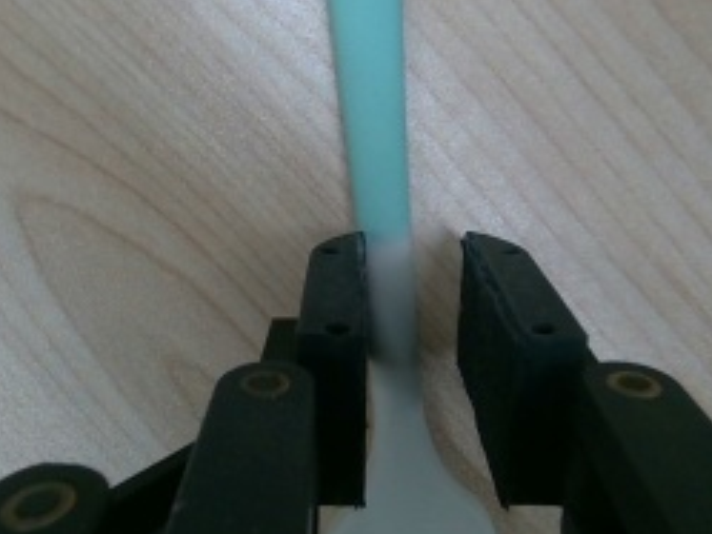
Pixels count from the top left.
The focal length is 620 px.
### Check whether the distance from the camera to the surface at (384, 326) exceeds 0.044m.
yes

### Where along the depth axis is the surface at (644, 132), counting from the camera, in metres?
0.113m from the camera.

### Report the depth value at the surface at (155, 172). Give it in metres.
Somewhere near 0.109m.

### How far does the camera sit from the surface at (92, 221), in metres?
Looks like 0.109m.

### Next, the distance between the surface at (644, 132) and the surface at (155, 172). Give it in metres.
Looks like 0.089m.

